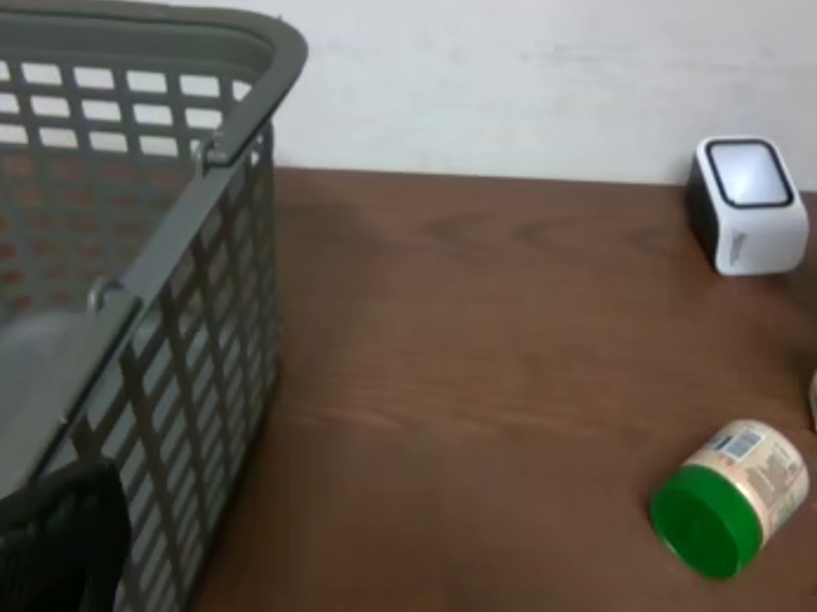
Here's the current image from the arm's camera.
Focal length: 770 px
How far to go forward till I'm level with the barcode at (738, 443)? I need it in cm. 30.4 centimeters
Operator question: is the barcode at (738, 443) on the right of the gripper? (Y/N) Y
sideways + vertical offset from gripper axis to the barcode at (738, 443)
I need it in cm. right 16.1 centimeters and down 26.3 centimeters
